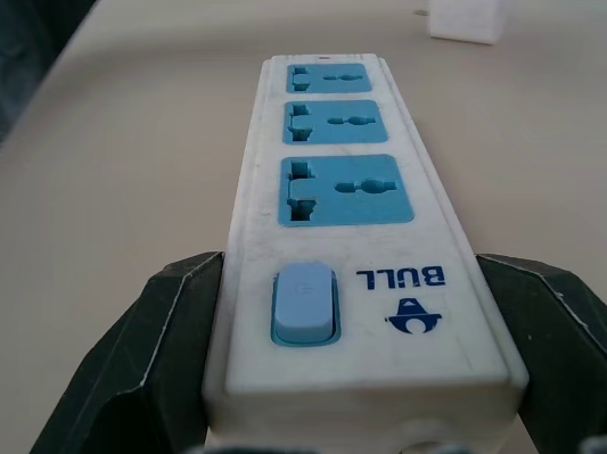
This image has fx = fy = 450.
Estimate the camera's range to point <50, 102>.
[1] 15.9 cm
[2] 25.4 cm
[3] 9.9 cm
2
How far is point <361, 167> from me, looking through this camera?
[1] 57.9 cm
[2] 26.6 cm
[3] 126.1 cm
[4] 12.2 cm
4
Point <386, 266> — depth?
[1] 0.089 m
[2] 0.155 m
1
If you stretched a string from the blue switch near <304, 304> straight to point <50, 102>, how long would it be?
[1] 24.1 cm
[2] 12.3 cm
1
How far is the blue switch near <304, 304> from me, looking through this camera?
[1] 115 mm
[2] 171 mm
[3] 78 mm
3
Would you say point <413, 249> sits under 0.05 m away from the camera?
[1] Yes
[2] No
2
